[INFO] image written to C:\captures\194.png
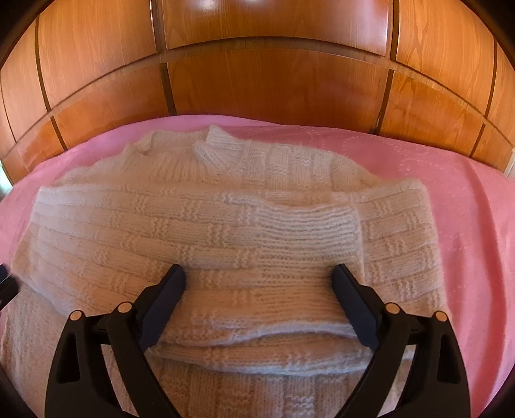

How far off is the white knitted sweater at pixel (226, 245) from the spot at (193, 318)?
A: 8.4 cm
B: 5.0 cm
B

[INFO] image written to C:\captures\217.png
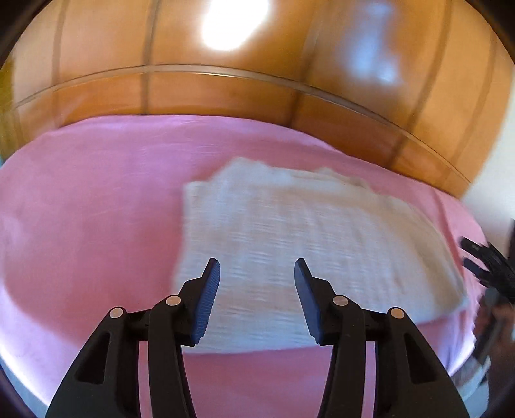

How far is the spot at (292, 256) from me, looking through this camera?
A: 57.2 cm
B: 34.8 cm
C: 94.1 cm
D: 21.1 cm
D

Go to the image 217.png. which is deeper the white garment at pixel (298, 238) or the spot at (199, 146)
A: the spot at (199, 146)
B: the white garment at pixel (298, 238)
A

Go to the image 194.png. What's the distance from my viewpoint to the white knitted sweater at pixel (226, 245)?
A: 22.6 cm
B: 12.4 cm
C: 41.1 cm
B

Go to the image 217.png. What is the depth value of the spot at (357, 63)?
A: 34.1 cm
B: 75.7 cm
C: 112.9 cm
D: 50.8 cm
A

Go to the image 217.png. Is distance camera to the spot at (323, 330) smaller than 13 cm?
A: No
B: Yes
B

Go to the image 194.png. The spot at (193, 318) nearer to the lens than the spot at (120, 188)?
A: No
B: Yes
B

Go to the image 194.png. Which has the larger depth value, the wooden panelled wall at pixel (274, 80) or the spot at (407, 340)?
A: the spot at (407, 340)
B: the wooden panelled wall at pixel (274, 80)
B

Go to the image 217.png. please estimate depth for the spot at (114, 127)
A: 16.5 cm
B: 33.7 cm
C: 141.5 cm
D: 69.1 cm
B

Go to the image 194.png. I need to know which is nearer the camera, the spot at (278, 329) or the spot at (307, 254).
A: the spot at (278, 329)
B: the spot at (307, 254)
A

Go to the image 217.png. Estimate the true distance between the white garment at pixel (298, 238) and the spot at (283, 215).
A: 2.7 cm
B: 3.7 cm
B

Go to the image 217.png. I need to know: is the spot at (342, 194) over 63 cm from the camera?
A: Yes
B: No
B

